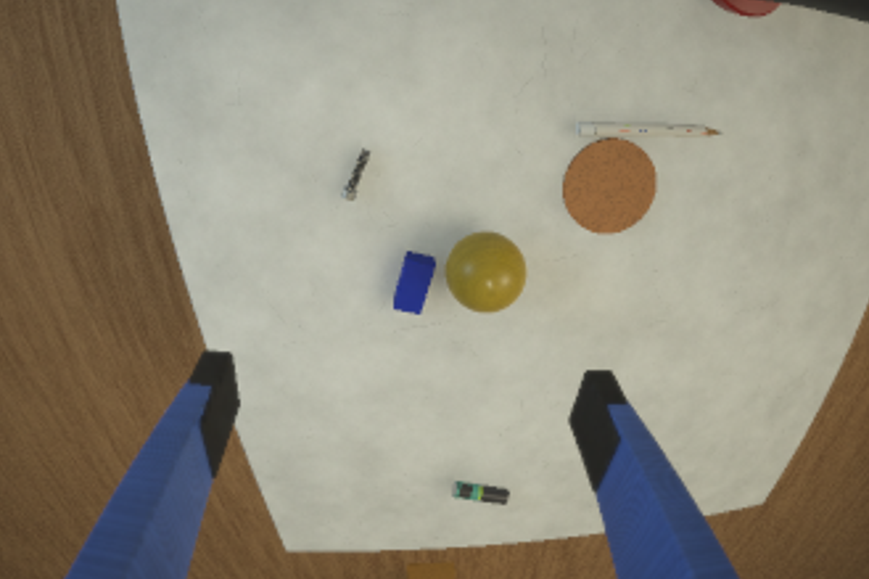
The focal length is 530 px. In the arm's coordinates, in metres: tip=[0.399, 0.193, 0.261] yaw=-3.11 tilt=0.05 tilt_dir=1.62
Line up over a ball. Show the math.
Ball: at (484, 273)
Where the gripper would land: (399, 128)
Error right in the image ≈ 0.068 m
Error up in the image ≈ -0.090 m
Image right, in the arm's axes = (cos(yaw), sin(yaw)) = (cos(-3.11), sin(-3.11)) = (-1.000, -0.032)
Image up, in the arm's axes = (-sin(yaw), cos(yaw)) = (0.032, -1.000)
Move = error right × image right + error up × image up = 0.068 × (-1.000, -0.032) + (-0.090) × (0.032, -1.000) = (-0.071, 0.088) m
Goal = tip + move = (0.399, 0.193) + (-0.071, 0.088) = (0.328, 0.281) m
Length of the move = √((-0.071)² + 0.088²) = 0.113 m
Lined up already (within 0.02 m)? 0.113 ≥ 0.02, so no
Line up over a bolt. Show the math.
Bolt: at (355, 175)
Where the gripper would land: (399, 128)
Error right in the image ≈ -0.033 m
Error up in the image ≈ -0.038 m
Image right, in the arm's axes = (cos(yaw), sin(yaw)) = (cos(-3.11), sin(-3.11)) = (-1.000, -0.032)
Image up, in the arm's axes = (-sin(yaw), cos(yaw)) = (0.032, -1.000)
Move = error right × image right + error up × image up = -0.033 × (-1.000, -0.032) + (-0.038) × (0.032, -1.000) = (0.032, 0.039) m
Goal = tip + move = (0.399, 0.193) + (0.032, 0.039) = (0.431, 0.232) m
Length of the move = √(0.032² + 0.039²) = 0.050 m
Lined up already (within 0.02 m)? 0.050 ≥ 0.02, so no
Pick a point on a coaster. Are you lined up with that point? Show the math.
Coaster: at (608, 186)
Where the gripper would land: (399, 128)
Error right in the image ≈ 0.176 m
Error up in the image ≈ -0.030 m
Image right, in the arm's axes = (cos(yaw), sin(yaw)) = (cos(-3.11), sin(-3.11)) = (-1.000, -0.032)
Image up, in the arm's axes = (-sin(yaw), cos(yaw)) = (0.032, -1.000)
Move = error right × image right + error up × image up = 0.176 × (-1.000, -0.032) + (-0.030) × (0.032, -1.000) = (-0.177, 0.024) m
Goal = tip + move = (0.399, 0.193) + (-0.177, 0.024) = (0.222, 0.217) m
Length of the move = √((-0.177)² + 0.024²) = 0.179 m
Lined up (within 0.02 m)? 0.179 ≥ 0.02, so no
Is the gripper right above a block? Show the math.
Block: at (413, 281)
Where the gripper would land: (399, 128)
Error right in the image ≈ 0.018 m
Error up in the image ≈ -0.126 m
Image right, in the arm's axes = (cos(yaw), sin(yaw)) = (cos(-3.11), sin(-3.11)) = (-1.000, -0.032)
Image up, in the arm's axes = (-sin(yaw), cos(yaw)) = (0.032, -1.000)
Move = error right × image right + error up × image up = 0.018 × (-1.000, -0.032) + (-0.126) × (0.032, -1.000) = (-0.022, 0.125) m
Goal = tip + move = (0.399, 0.193) + (-0.022, 0.125) = (0.377, 0.318) m
Length of the move = √((-0.022)² + 0.125²) = 0.127 m
Lined up (within 0.02 m)? 0.127 ≥ 0.02, so no
